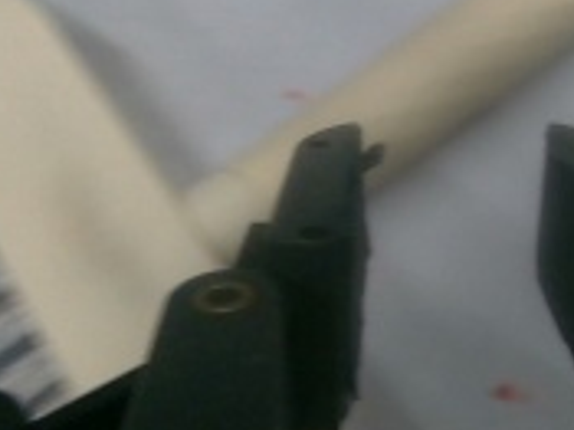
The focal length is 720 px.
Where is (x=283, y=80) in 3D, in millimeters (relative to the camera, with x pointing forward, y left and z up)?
(165, 0, 31)

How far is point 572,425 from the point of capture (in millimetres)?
131

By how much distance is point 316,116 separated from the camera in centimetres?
14.8

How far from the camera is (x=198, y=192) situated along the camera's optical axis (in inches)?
5.56

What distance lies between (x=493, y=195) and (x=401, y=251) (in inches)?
0.90

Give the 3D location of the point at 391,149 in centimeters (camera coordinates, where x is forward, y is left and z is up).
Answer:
(14.7, -2.2, 1.4)

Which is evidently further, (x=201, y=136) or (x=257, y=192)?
(x=201, y=136)

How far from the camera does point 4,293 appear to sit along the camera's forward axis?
0.16m

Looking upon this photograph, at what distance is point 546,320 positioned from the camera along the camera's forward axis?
0.451 feet

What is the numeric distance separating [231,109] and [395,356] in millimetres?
66

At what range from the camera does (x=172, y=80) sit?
0.17m

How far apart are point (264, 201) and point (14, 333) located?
0.06m

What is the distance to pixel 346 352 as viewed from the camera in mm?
81

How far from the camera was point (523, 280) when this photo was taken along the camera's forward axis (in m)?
0.14

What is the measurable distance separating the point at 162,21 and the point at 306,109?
0.160 ft

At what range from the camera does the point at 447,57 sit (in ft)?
0.48

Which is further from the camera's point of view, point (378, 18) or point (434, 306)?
point (378, 18)

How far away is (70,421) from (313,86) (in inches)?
4.19

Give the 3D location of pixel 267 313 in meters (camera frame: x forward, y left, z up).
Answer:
(0.071, 0.002, -0.009)

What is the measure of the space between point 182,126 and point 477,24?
69 mm
